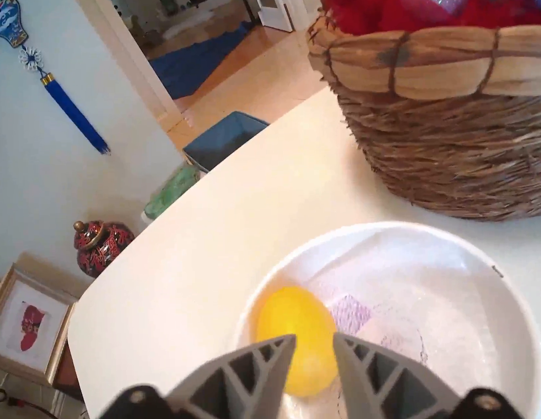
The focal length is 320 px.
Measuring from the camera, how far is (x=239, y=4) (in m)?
4.185

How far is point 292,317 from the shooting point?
15.0 centimetres

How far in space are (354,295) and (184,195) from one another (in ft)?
0.816

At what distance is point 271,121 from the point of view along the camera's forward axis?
6.983ft

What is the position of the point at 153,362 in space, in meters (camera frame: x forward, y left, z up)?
(0.234, 0.090, -0.113)

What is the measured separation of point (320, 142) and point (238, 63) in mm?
3193

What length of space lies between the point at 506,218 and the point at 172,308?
0.257 metres

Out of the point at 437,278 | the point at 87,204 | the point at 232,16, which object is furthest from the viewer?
the point at 232,16

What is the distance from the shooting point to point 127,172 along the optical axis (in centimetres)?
133.8

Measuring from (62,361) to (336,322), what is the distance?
3.675 ft

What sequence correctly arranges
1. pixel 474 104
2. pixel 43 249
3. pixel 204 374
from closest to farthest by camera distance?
pixel 204 374, pixel 474 104, pixel 43 249

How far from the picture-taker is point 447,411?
66mm

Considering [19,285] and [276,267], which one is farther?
[19,285]

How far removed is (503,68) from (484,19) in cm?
7.3

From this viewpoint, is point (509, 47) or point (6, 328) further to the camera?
point (6, 328)

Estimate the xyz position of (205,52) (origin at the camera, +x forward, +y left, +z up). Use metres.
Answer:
(3.842, 0.772, 1.837)

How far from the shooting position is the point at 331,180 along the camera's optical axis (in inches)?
11.34

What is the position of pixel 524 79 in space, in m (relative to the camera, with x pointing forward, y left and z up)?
(0.112, -0.100, 0.055)

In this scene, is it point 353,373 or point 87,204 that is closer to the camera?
point 353,373

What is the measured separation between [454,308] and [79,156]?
4.406 feet

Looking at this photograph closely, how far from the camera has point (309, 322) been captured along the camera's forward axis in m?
0.147

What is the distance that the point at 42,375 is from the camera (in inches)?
35.43

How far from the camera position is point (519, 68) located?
111 mm
